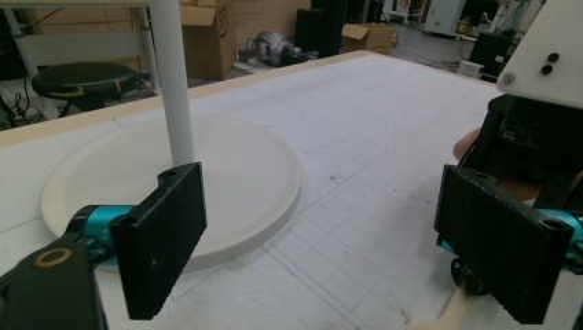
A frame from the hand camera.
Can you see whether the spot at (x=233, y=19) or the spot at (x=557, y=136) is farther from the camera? The spot at (x=233, y=19) is the farther one.
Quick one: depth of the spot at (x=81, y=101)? 976mm from the camera.
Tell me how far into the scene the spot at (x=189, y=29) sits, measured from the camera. About 2215mm.
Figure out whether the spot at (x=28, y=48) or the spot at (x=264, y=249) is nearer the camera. The spot at (x=264, y=249) is nearer the lens.
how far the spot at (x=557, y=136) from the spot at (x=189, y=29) Around 2450mm, point to point.
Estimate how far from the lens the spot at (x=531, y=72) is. About 157mm from the camera.
